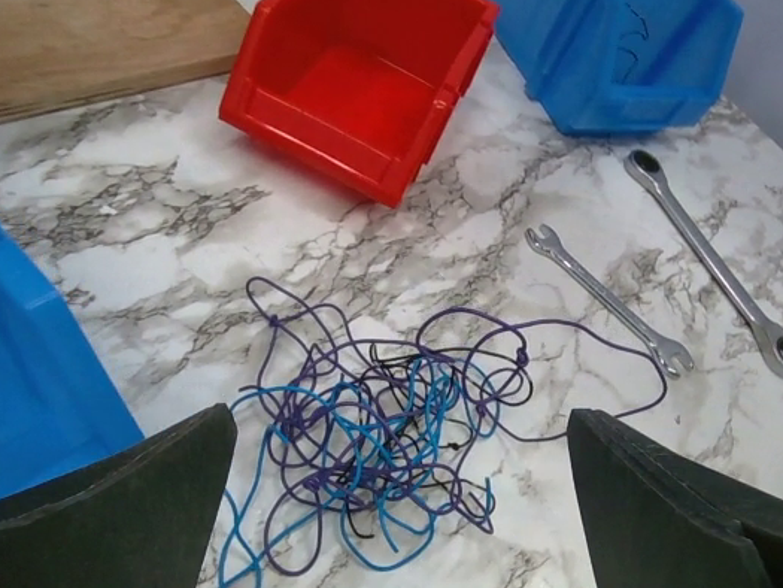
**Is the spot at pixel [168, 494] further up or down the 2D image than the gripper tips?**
Down

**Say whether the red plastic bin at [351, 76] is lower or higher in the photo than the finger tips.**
Higher

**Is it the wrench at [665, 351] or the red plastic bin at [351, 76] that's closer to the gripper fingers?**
The wrench

